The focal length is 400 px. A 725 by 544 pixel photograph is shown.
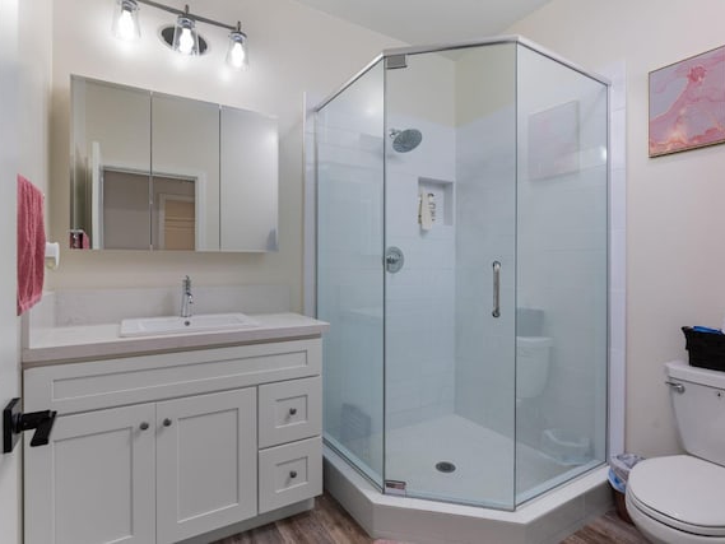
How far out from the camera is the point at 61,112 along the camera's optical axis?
1.78 meters

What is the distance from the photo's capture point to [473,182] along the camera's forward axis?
2462 mm

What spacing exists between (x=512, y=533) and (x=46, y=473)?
1.67 m

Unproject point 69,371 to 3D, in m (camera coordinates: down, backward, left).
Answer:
(0.33, -1.36, 0.98)

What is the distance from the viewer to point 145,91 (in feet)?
6.16

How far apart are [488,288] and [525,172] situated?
2.23 ft

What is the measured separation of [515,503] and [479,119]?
2.10 metres

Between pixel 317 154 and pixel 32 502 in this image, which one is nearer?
pixel 32 502

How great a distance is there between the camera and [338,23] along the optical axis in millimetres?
2439

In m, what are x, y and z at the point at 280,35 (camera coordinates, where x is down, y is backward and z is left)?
(-1.35, -2.27, 0.46)

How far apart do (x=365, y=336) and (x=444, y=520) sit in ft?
2.94

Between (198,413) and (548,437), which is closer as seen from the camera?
(198,413)

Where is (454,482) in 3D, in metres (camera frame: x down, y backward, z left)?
(1.00, -1.88, -0.44)

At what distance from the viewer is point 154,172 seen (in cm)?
192

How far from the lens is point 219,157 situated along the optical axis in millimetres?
2065

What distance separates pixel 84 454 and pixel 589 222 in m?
2.40

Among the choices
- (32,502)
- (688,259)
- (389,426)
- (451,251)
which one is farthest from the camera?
(451,251)

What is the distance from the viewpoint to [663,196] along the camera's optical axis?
5.93ft

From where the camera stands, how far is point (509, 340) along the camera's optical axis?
2.13 metres

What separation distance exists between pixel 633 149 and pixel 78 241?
2622 millimetres

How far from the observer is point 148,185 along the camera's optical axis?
1.91m

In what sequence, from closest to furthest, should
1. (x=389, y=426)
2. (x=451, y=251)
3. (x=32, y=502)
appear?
(x=32, y=502)
(x=389, y=426)
(x=451, y=251)

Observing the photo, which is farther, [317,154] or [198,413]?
[317,154]
